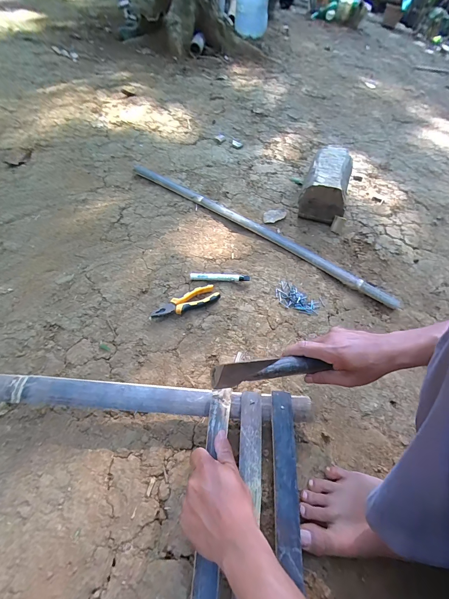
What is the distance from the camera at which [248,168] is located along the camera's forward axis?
3.545 feet

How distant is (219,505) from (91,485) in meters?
0.222

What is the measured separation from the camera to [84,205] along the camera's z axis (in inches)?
33.77

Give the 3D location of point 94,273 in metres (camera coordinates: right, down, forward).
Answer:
(-0.315, -0.062, 0.692)

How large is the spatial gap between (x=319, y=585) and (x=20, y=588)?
1.276 feet

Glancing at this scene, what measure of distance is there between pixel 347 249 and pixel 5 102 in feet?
5.266

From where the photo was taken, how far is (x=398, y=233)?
34.01 inches

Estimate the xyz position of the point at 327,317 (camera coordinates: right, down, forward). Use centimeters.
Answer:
(24.2, 4.1, 66.9)

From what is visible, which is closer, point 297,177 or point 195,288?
point 195,288

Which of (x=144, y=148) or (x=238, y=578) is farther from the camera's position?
(x=144, y=148)

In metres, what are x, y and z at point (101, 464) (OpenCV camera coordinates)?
(-0.196, 0.263, 0.455)

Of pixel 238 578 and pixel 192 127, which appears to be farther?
pixel 192 127

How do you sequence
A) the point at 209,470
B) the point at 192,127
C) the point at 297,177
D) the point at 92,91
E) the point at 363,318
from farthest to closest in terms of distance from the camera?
1. the point at 92,91
2. the point at 192,127
3. the point at 297,177
4. the point at 363,318
5. the point at 209,470

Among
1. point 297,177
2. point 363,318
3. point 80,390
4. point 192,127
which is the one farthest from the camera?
point 192,127

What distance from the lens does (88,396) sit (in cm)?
47.1

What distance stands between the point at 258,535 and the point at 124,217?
79.5 cm

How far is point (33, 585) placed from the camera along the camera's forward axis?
14.56 inches

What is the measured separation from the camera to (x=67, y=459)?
0.457 meters

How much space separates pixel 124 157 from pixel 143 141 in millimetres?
146

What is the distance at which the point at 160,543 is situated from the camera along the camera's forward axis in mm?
402

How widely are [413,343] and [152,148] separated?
1122 millimetres

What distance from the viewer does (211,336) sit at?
1.981 ft

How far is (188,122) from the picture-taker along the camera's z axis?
4.332 feet
